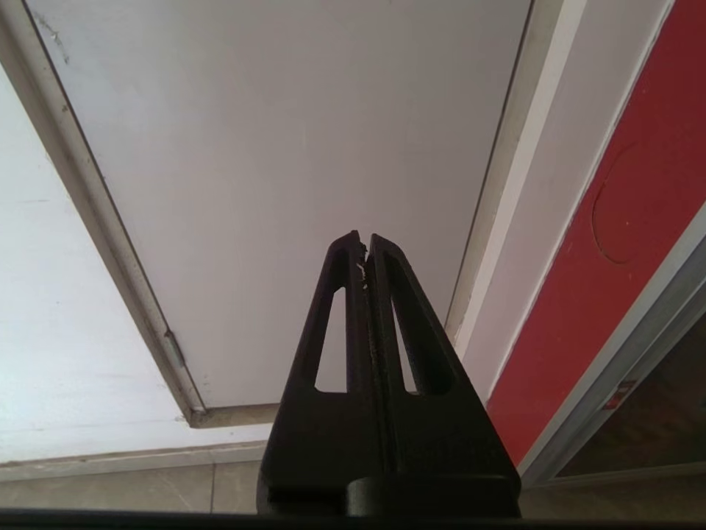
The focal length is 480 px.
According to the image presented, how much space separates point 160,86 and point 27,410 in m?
0.844

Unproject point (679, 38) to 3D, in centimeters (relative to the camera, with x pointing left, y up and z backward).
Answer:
(-30.9, 21.4, -47.2)

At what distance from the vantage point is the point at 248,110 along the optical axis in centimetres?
56.0

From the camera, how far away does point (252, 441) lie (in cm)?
115.3

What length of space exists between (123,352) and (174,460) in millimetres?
440

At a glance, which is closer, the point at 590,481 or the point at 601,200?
the point at 601,200

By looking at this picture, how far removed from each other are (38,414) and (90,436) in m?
0.139

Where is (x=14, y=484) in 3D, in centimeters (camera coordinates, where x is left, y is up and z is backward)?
(85.4, -55.4, -113.8)

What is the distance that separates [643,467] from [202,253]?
93.6 centimetres

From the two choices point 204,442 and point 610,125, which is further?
point 204,442

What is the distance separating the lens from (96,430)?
1068mm

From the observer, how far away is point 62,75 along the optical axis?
508 millimetres

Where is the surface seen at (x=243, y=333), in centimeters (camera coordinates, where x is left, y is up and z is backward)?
(20.4, -12.7, -88.0)

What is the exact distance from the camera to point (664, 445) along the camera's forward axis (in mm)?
885

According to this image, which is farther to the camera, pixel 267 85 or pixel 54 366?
pixel 54 366

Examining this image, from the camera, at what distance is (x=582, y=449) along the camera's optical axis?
840mm

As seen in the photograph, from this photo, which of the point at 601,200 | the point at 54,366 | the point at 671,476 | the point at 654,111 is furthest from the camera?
the point at 671,476

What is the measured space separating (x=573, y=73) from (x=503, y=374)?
1.878 feet

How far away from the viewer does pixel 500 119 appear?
0.600 meters

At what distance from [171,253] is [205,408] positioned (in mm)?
509

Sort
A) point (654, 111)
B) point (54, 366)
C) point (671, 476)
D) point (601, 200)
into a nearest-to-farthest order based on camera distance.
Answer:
1. point (654, 111)
2. point (601, 200)
3. point (54, 366)
4. point (671, 476)

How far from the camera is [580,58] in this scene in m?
0.515

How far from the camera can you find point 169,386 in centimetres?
96.5
